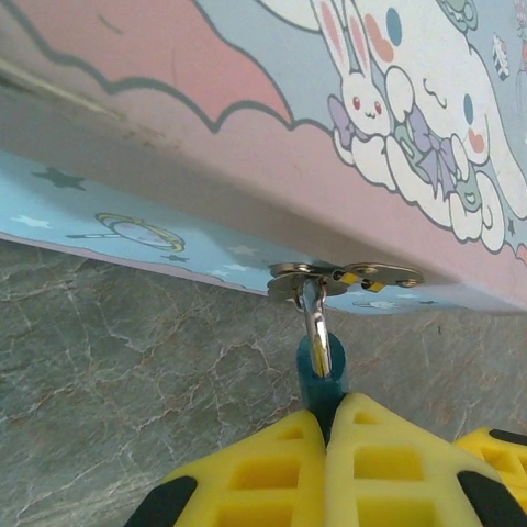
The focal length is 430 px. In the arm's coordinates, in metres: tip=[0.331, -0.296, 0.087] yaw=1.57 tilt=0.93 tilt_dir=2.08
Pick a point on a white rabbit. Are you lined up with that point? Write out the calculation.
White rabbit: pixel (362, 120)
Where the gripper would land if it went straight down: (159, 365)
Error right in the image ≈ -0.010 m (measured parallel to the ground, though from here the point appears right of the landing spot)
Error up in the image ≈ 0.059 m
Image right, in the arm's axes = (cos(yaw), sin(yaw)) = (cos(1.57), sin(1.57)) = (0.001, 1.000)
Image up, in the arm's axes = (-sin(yaw), cos(yaw)) = (-1.000, 0.001)
Move = error right × image right + error up × image up = -0.010 × (0.001, 1.000) + 0.059 × (-1.000, 0.001) = (-0.059, -0.010) m
Target = tip + move = (0.331, -0.296) + (-0.059, -0.010) = (0.272, -0.306) m
Length of the move = √((-0.059)² + (-0.010)²) = 0.060 m
Lined up (within 0.02 m)? 0.060 ≥ 0.02, so no
